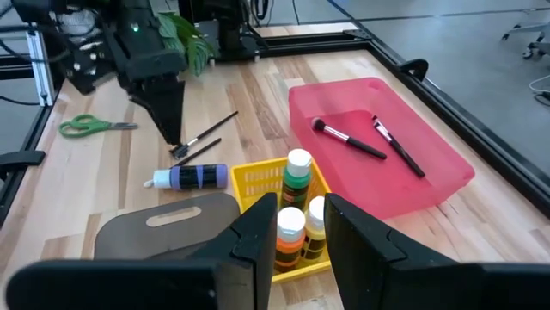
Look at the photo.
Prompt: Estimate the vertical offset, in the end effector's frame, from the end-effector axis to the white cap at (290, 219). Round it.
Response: down by 9 centimetres

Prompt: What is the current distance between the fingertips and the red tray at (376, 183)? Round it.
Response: ~36 centimetres

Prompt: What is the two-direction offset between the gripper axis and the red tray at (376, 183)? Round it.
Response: right by 15 centimetres / down by 14 centimetres

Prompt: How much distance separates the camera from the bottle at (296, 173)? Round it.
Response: ~32 centimetres

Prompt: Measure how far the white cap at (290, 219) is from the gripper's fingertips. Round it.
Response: ~16 centimetres

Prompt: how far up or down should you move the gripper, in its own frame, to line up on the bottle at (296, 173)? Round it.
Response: down by 8 centimetres

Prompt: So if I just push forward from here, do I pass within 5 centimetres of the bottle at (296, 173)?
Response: no

